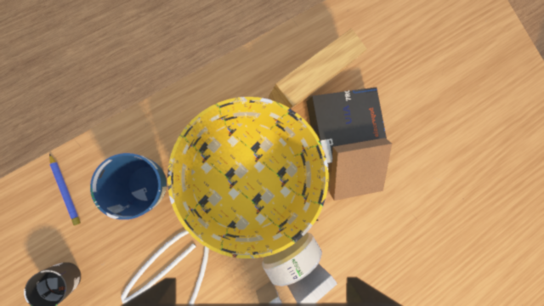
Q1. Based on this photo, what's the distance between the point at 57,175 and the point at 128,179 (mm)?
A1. 94 mm

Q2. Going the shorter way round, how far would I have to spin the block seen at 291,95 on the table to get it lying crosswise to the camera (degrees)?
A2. 38°

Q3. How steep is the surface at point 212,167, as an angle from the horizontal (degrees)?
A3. 0°

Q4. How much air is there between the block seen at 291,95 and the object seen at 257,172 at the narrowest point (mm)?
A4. 16 mm

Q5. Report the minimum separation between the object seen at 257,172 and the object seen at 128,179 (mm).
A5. 8 mm

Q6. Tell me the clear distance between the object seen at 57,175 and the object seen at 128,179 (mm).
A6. 71 mm

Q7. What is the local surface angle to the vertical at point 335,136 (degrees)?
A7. 90°

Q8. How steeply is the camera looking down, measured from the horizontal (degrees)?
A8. 80°

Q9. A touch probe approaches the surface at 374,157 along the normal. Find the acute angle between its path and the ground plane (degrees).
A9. 55°

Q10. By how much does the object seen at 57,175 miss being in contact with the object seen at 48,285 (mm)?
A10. 52 mm

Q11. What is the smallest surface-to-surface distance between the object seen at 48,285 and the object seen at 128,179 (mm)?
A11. 108 mm

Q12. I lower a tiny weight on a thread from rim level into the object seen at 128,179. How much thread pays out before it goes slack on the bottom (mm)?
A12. 95 mm

